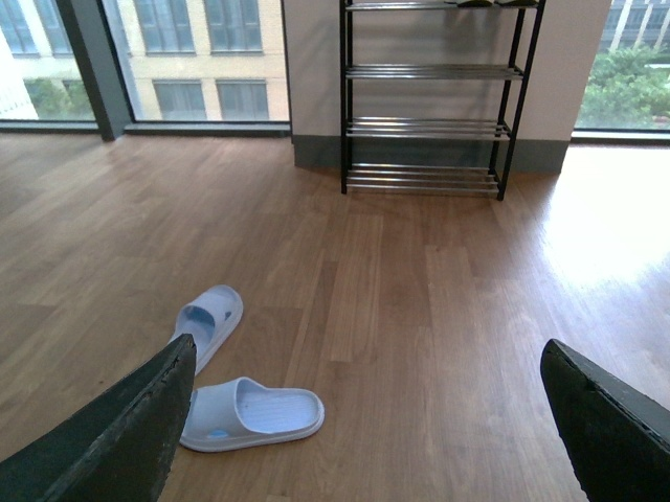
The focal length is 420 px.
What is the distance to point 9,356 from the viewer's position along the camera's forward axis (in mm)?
778

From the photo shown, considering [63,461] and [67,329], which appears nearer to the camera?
[63,461]

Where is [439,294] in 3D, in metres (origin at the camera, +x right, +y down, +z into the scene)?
(0.227, 0.084, 0.912)

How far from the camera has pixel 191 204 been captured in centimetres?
128.1

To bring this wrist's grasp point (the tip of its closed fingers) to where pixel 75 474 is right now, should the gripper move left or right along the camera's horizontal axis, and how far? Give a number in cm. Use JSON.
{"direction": "left", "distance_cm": 4.5}

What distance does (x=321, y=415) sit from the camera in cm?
64.7

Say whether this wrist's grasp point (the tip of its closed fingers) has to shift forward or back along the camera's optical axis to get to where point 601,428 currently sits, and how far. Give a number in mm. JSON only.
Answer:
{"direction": "back", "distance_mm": 22}

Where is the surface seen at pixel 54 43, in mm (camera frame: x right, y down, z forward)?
(-1222, -929, 1801)

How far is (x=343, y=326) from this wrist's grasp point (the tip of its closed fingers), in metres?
0.74

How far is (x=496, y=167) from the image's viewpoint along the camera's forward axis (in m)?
1.44

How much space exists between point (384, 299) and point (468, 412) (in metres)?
0.30

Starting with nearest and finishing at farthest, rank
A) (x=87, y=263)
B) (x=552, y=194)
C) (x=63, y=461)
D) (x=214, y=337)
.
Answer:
(x=63, y=461)
(x=214, y=337)
(x=87, y=263)
(x=552, y=194)

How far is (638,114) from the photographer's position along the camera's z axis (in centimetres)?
163.7

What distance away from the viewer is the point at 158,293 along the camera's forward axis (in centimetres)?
92.3

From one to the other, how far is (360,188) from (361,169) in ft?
0.46

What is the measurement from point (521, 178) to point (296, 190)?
2.539 feet

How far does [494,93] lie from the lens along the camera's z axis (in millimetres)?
1311

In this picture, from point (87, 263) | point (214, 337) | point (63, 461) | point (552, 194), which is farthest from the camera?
point (552, 194)

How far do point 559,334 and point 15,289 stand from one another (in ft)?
3.87

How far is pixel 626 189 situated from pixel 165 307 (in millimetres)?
1422

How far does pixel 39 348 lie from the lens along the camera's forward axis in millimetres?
792

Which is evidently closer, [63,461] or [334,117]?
[63,461]

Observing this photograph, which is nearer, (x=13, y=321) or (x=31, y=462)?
(x=31, y=462)

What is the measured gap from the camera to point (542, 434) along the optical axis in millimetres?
629

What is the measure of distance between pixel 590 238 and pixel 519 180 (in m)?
0.38

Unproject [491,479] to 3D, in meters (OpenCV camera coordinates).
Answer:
(0.218, 0.312, 0.576)

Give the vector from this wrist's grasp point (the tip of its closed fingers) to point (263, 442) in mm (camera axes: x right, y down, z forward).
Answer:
(-115, 257, 519)
